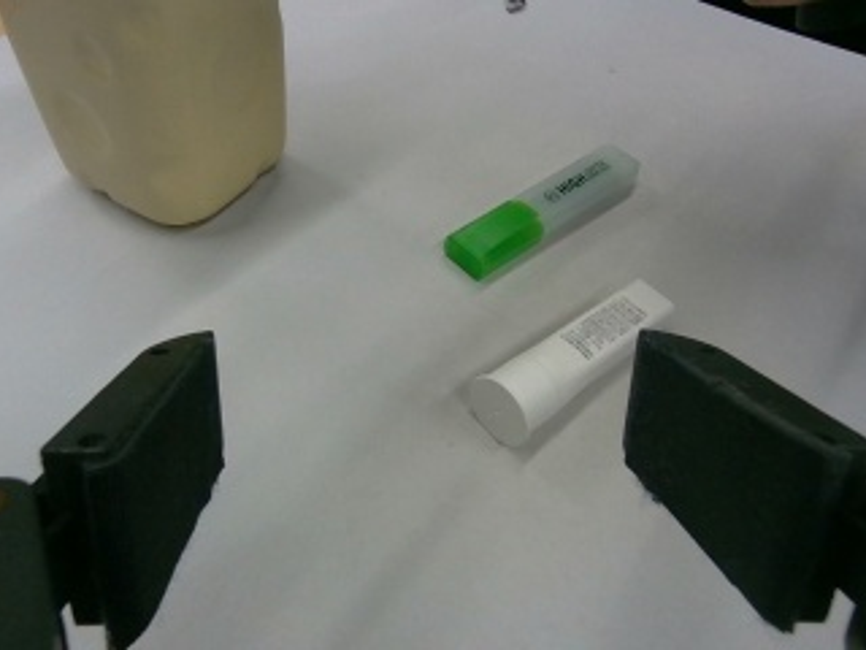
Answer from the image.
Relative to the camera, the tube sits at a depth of 21.0 cm.
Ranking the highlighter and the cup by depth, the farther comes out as the highlighter.
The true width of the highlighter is 2.7 cm.
